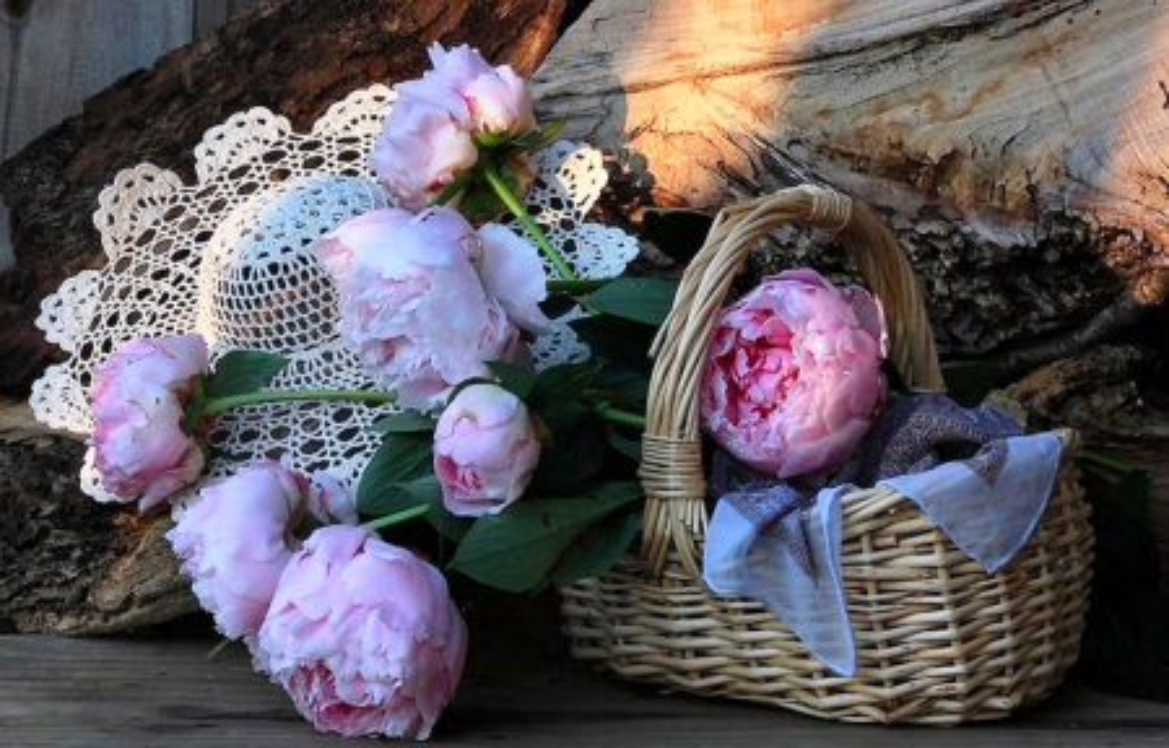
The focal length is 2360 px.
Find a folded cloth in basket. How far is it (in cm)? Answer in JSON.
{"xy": [900, 458], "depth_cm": 138.3}
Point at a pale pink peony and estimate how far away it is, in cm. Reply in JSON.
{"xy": [364, 637], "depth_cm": 131.4}
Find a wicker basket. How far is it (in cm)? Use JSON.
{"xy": [884, 541], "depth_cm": 133.6}
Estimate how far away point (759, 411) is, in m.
1.370
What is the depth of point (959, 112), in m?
1.631
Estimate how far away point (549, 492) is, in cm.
140.0
